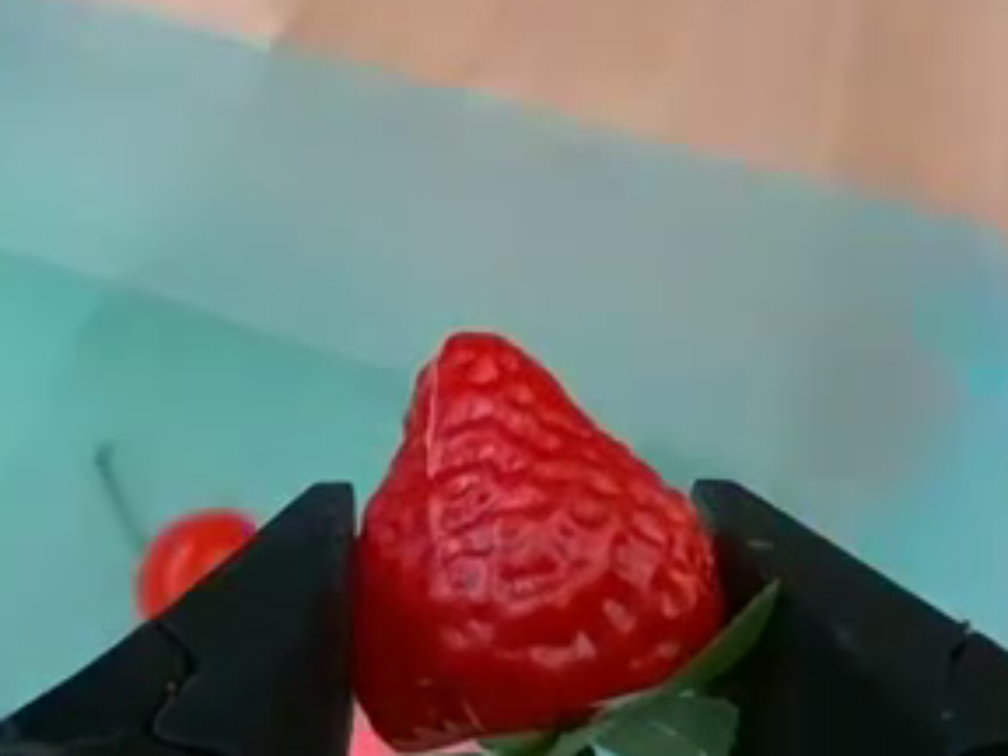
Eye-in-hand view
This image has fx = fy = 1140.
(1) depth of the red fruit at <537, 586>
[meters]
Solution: Its depth is about 0.079 m.
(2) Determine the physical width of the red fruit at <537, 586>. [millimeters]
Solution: 29 mm, roughly.
